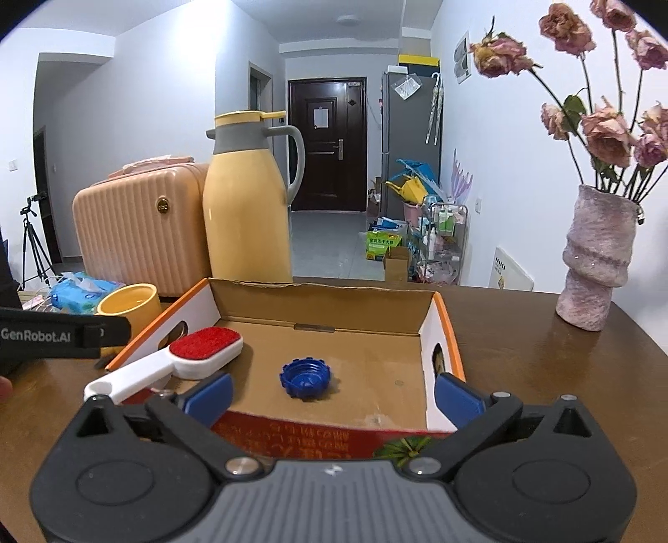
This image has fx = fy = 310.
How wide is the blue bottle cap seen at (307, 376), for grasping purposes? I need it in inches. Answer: 2.1 inches
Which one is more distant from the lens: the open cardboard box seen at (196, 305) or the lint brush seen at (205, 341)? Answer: the open cardboard box
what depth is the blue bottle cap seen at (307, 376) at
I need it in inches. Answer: 13.0 inches
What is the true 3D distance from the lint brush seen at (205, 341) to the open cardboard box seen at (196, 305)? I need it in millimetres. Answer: 100 millimetres
